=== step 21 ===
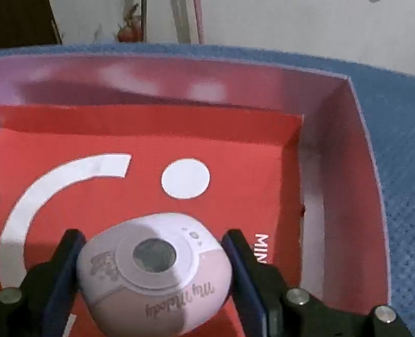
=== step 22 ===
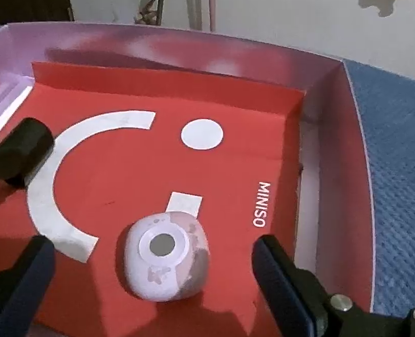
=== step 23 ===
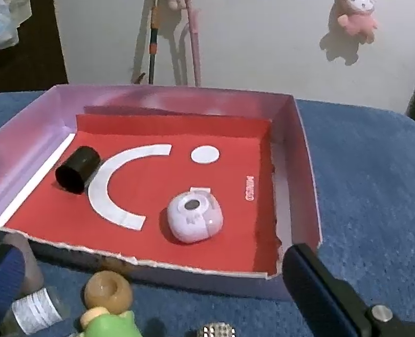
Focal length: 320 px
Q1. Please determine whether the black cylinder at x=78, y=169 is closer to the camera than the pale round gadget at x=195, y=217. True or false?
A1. false

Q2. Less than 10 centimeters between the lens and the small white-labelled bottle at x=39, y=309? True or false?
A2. false

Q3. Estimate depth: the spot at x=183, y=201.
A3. 27.3 centimeters

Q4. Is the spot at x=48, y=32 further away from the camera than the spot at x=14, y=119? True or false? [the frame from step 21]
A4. true

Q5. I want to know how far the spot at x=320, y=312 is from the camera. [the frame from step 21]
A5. 7.2 centimeters

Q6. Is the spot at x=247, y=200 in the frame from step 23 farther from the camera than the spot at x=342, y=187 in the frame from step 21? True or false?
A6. true

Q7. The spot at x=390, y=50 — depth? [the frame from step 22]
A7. 111.7 centimeters

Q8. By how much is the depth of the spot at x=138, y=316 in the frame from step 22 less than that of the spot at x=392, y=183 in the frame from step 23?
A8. 17.8 centimeters

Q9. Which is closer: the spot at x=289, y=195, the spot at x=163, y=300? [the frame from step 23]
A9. the spot at x=163, y=300

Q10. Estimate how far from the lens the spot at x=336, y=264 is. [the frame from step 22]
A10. 14.8 centimeters

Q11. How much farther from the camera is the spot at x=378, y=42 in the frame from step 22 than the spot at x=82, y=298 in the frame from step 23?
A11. 89.6 centimeters

